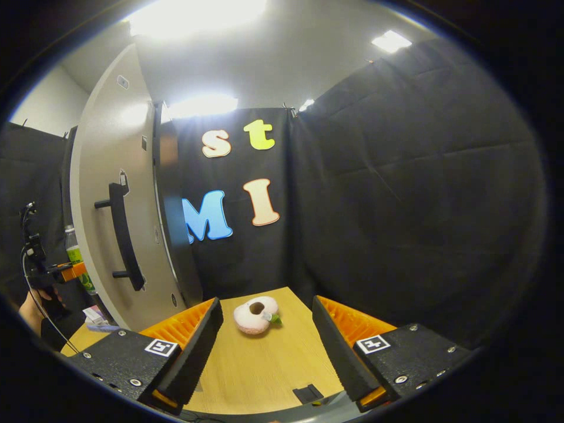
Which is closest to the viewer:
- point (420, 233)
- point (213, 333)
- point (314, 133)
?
point (213, 333)

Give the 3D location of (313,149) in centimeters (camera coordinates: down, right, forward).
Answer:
(-38.2, 17.6, 96.3)

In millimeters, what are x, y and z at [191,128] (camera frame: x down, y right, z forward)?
(-587, -547, 958)

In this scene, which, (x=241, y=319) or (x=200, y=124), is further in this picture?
(x=200, y=124)

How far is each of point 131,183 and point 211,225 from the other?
691mm

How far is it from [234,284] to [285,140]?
1.026 metres

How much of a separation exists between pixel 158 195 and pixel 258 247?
2.221 feet

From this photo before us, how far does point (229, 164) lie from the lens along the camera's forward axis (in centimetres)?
100.6

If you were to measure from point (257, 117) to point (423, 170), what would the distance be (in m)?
1.040

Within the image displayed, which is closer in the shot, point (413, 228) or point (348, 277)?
point (413, 228)

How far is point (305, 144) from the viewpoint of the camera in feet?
3.345

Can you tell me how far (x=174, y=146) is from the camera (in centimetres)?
59.8

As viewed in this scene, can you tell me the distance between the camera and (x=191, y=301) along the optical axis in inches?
19.17

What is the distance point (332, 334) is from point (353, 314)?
0.025 metres

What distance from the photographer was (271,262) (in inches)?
39.49

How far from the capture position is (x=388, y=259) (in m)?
0.606

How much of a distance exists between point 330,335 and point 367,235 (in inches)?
26.84

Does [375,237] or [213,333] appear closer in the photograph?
[213,333]

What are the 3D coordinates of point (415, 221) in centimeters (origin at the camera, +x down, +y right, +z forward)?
(3.5, 45.1, 51.7)

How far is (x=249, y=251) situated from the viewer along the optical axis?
0.979m

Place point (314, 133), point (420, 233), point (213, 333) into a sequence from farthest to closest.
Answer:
point (314, 133)
point (420, 233)
point (213, 333)

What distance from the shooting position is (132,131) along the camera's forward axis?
25.8 centimetres

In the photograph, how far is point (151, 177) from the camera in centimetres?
38.2
